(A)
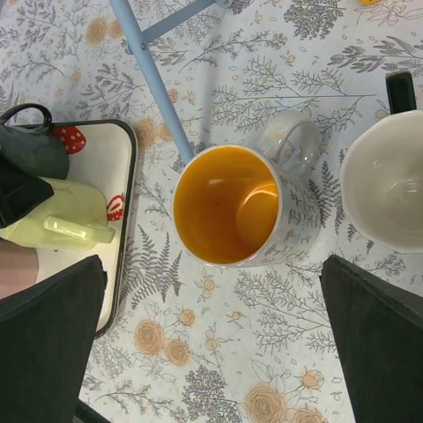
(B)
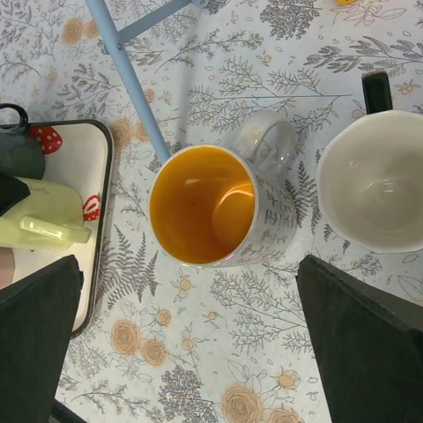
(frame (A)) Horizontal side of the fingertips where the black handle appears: right
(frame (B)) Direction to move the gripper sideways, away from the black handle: left.
